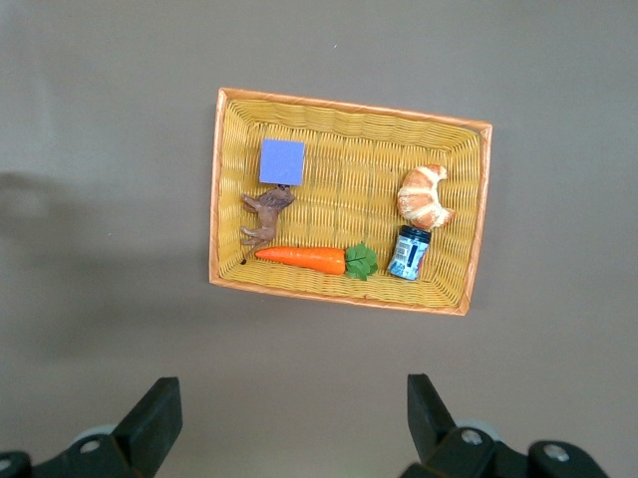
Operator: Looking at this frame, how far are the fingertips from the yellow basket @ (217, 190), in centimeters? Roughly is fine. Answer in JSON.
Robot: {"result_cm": 42}
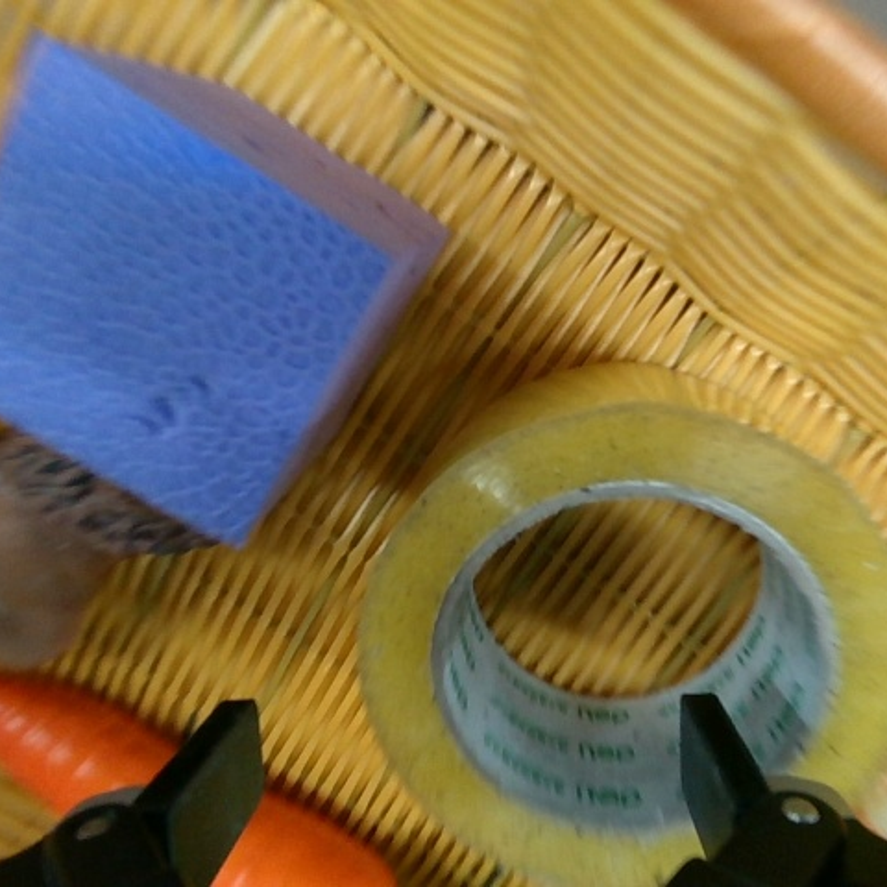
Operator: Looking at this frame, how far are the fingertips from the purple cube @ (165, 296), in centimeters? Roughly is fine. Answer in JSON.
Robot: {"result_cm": 11}
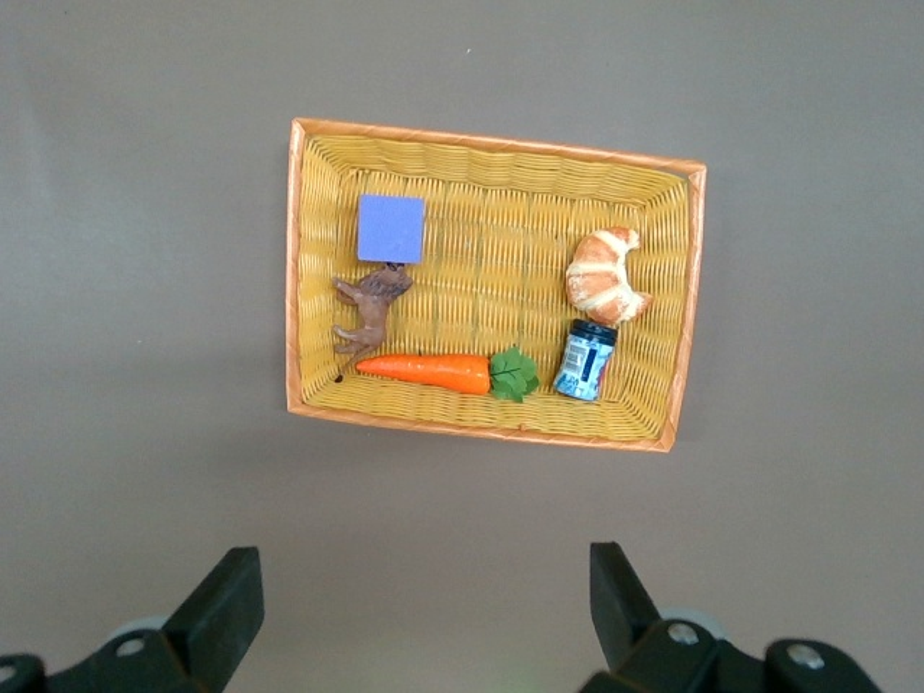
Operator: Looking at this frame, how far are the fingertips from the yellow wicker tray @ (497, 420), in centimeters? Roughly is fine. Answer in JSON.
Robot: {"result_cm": 41}
